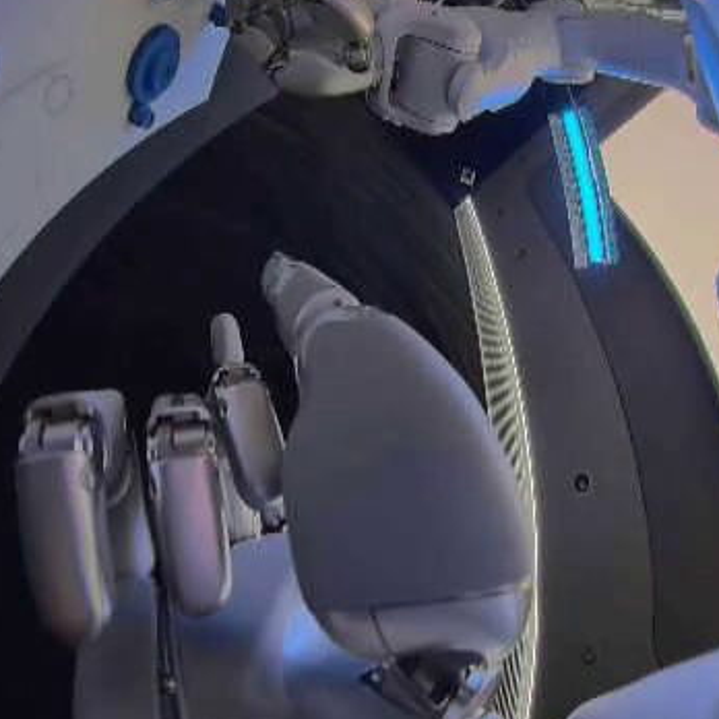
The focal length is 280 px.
Query: Say whether the point at (519, 414) is located less than 93cm from the camera that shot this. (Y/N)
Result: N
Query: distance camera the point at (515, 211)
In cm, please. Just the number.
Result: 222.4
Query: What's the distance to the point at (215, 63) from the camera position? In cm, please. Just the number.
Result: 25.3
Query: The point at (532, 362): how much farther than the point at (129, 168)? In cm, please. Just the number.
Result: 140.3
Query: Would you say the point at (228, 77) sits under 80cm away from the camera? (Y/N)
Result: Y
